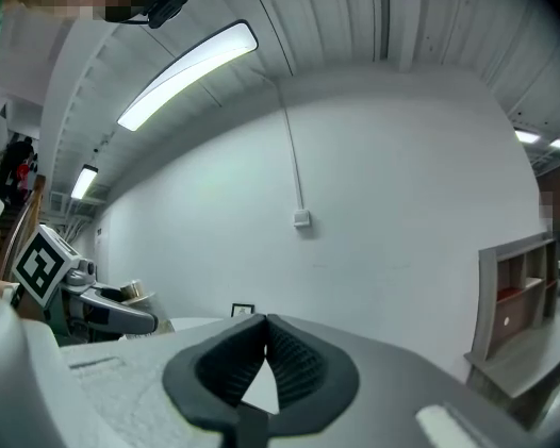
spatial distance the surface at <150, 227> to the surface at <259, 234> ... 128.3 cm
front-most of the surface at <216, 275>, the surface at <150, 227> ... the surface at <216, 275>
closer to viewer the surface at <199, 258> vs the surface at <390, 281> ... the surface at <390, 281>
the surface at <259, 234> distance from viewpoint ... 96.7 cm
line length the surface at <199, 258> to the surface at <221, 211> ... 39.2 cm
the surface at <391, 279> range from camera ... 70.3 cm
